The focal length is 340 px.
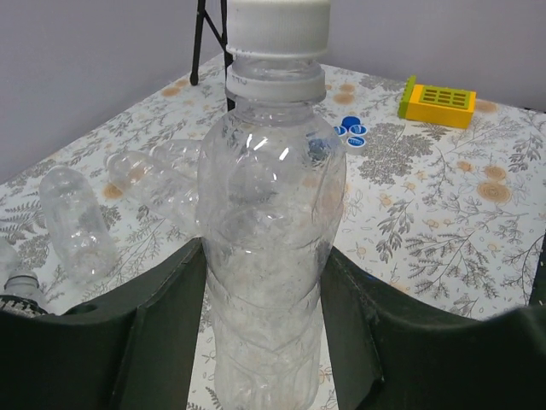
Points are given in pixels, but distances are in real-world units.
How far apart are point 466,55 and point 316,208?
0.663 m

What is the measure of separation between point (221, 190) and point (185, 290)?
1.39 inches

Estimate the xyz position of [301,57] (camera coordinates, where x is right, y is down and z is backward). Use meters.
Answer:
(0.010, -0.041, -0.092)

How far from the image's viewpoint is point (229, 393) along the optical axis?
160 mm

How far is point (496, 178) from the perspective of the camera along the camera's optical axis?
455 mm

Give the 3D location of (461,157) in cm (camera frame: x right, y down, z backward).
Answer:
(28.9, -7.4, -49.0)

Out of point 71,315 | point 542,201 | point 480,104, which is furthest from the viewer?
point 480,104

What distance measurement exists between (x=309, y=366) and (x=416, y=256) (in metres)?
0.279

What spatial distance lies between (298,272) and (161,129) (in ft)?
1.814

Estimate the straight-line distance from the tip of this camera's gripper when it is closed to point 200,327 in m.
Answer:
0.232

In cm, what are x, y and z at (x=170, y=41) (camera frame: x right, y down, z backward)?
(-20.8, -36.1, -72.0)

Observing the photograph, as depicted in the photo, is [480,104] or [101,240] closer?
[101,240]

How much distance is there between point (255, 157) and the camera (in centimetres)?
10.4

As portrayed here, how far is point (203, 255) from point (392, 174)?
403 millimetres

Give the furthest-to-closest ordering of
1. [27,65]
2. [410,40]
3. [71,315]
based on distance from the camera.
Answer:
[410,40]
[27,65]
[71,315]

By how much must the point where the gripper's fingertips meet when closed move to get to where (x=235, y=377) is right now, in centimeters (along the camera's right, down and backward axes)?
(-1.3, 5.9, -0.3)

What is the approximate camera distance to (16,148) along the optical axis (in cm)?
54.8

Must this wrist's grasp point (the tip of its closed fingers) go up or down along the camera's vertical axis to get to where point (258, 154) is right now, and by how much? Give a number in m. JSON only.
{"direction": "up", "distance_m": 0.035}

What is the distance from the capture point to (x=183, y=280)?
4.27 inches

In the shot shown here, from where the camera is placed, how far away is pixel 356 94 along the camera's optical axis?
0.632 metres

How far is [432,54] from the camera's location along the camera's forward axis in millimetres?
632

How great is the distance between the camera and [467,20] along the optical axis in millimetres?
568

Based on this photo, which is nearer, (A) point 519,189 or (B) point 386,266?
(B) point 386,266

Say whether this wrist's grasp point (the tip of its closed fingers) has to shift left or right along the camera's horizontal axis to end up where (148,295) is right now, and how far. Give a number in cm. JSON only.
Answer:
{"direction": "left", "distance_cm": 2.9}

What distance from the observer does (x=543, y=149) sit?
48.7 cm

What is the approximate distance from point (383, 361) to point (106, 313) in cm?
5.8

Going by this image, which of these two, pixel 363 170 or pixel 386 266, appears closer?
pixel 386 266
